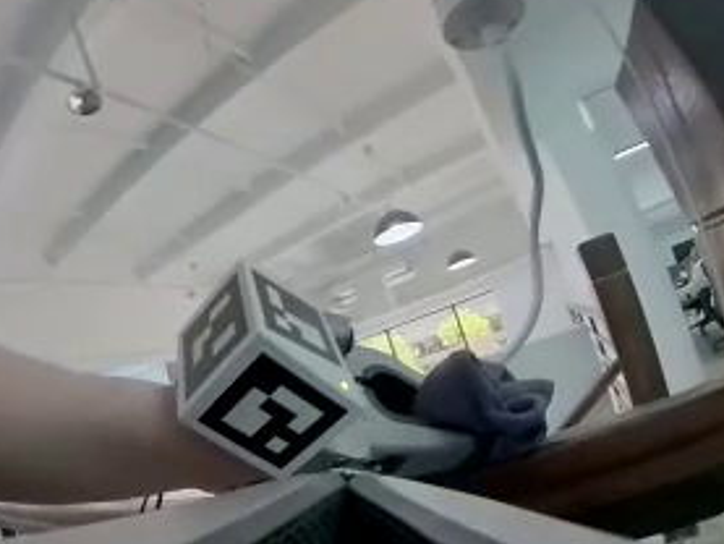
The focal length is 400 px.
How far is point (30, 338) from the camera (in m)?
4.062
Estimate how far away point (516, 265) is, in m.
6.948
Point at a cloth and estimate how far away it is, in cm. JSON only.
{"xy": [469, 396], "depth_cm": 25.4}
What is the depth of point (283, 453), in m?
0.196
